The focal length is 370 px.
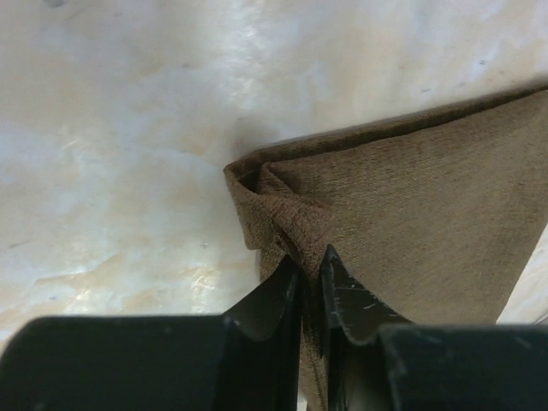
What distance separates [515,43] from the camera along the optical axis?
149mm

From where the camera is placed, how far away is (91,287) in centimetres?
14.8

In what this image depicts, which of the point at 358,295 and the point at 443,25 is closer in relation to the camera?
the point at 358,295

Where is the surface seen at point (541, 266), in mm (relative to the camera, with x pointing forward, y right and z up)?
(331, 260, -60)

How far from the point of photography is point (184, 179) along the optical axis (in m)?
0.134

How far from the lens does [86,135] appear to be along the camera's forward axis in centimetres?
11.3

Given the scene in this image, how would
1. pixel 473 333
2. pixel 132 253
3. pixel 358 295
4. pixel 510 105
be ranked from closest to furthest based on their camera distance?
pixel 473 333, pixel 358 295, pixel 132 253, pixel 510 105

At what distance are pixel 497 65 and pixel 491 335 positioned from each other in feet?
0.539

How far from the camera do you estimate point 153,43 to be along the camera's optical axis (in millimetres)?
104

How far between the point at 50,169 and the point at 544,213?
27.2cm

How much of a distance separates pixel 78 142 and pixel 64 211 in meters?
0.025

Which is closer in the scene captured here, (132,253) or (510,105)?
(132,253)

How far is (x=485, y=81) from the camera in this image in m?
0.157

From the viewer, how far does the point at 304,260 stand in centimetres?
12.5

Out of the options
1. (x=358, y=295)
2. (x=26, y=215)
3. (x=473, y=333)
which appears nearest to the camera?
(x=473, y=333)

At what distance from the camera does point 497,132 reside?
0.169 meters

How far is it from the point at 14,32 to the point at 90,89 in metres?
0.019

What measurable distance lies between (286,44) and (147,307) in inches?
4.82

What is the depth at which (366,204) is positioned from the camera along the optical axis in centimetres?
16.5

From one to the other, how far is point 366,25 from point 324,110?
0.032m

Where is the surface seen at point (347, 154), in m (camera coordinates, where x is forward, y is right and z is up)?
(0.147, 0.030, 0.021)

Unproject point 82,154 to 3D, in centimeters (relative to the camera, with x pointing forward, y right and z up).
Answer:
(11.6, -5.7, 1.5)

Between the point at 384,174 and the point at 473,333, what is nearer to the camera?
the point at 473,333
